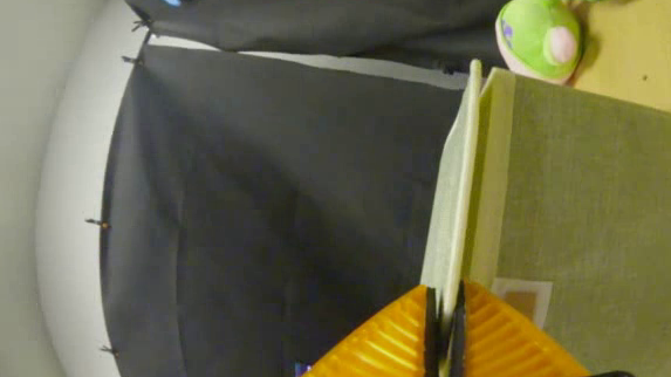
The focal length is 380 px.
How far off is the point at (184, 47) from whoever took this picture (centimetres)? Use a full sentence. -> The point at (184, 47) is at a depth of 122.8 cm.
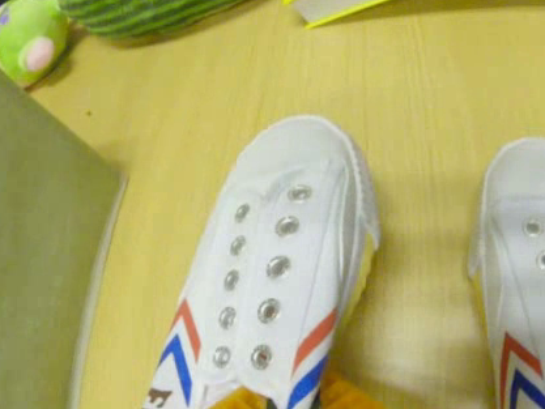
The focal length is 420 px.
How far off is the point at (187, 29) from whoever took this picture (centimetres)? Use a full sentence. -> The point at (187, 29) is at a depth of 43.4 cm.
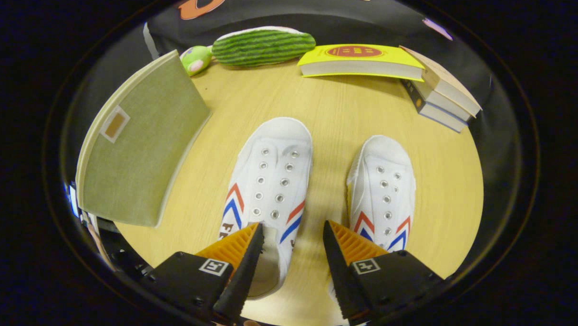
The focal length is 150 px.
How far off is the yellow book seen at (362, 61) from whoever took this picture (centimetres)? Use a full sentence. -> The yellow book seen at (362, 61) is at a depth of 21.5 cm.
